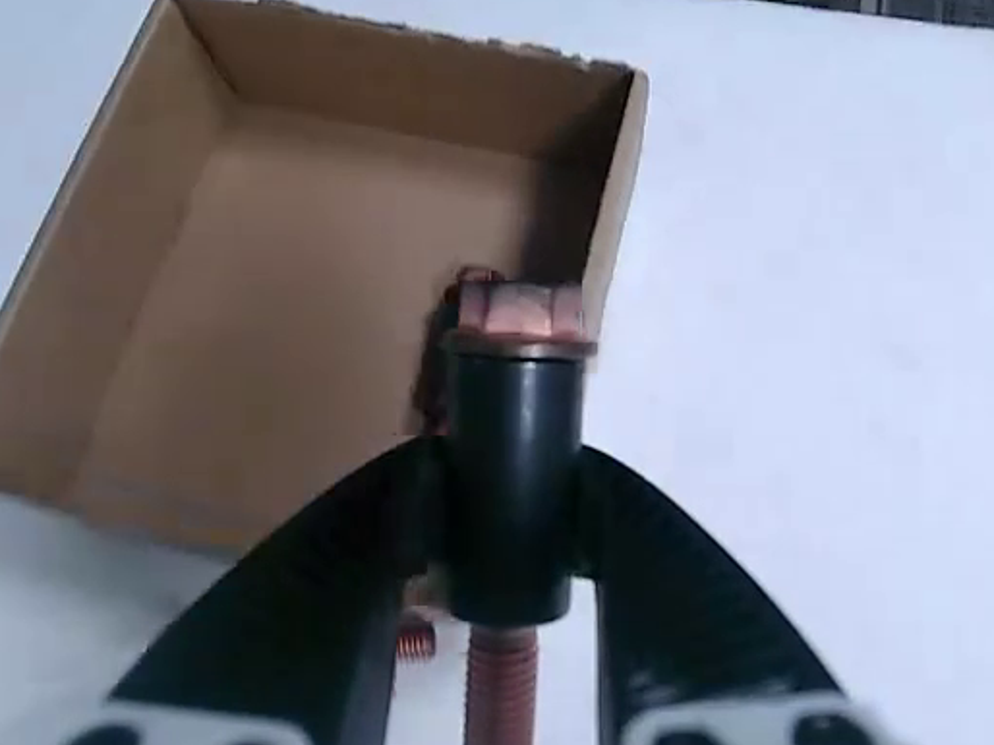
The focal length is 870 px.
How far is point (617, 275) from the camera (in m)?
0.29
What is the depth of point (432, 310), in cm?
28.8
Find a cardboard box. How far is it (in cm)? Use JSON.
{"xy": [291, 173], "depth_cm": 30.7}
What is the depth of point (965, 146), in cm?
30.2
